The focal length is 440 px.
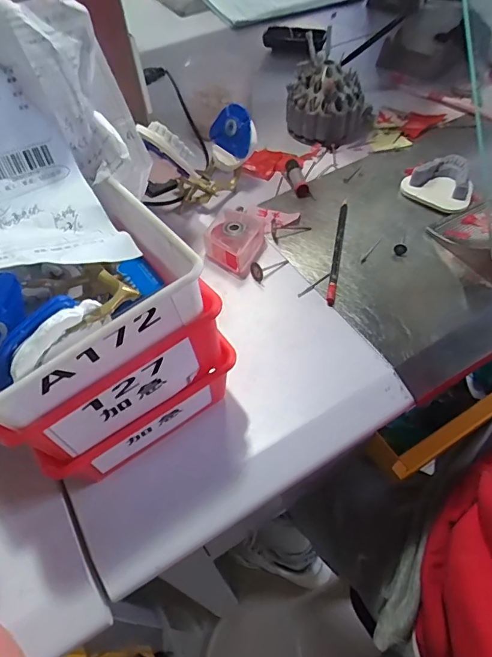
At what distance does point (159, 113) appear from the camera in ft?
2.00

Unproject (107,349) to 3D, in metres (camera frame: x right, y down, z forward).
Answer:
(-0.081, 0.012, 0.256)

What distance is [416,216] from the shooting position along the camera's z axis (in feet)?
1.66

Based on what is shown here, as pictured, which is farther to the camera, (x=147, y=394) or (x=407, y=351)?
(x=407, y=351)

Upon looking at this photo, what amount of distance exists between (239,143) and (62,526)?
1.460 feet

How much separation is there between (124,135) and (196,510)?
0.30 m

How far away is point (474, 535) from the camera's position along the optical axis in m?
0.34

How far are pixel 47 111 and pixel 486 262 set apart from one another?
0.42m

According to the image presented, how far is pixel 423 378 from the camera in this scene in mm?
396

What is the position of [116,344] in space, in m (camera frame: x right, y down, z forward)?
(-0.077, 0.009, 0.257)

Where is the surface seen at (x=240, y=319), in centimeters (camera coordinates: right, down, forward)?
(-0.6, -0.9, 44.0)

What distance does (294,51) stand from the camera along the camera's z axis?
0.79m

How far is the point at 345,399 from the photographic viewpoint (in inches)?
15.28

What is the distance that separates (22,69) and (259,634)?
42.07 inches

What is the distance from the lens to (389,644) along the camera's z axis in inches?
18.58

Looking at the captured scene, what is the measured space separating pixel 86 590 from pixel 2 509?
0.299ft

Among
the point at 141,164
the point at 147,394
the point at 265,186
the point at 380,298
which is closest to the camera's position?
the point at 147,394

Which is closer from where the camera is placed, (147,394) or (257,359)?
(147,394)

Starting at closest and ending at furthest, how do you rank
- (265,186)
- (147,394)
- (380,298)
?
(147,394) < (380,298) < (265,186)

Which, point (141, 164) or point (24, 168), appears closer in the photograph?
point (24, 168)

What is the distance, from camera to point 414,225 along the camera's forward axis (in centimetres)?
49.7

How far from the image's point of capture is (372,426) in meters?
0.38

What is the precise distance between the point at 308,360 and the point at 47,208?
25.2cm
